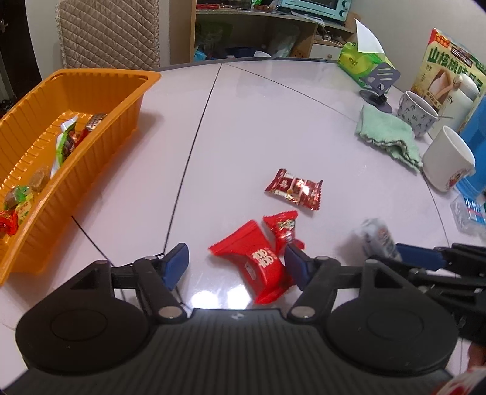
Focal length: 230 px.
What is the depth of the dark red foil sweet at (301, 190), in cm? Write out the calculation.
Physical span ≈ 5.2 cm
Opposite edges: (271, 181), (320, 196)
Apparent span = √((320 − 271)² + (196 − 181)²) = 51 px
Depth = focal length × physical span ÷ apparent span = 230 × 5.2 ÷ 51 = 23.5 cm
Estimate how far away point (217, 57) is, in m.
0.950
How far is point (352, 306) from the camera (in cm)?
5.7
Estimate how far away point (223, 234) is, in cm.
19.4
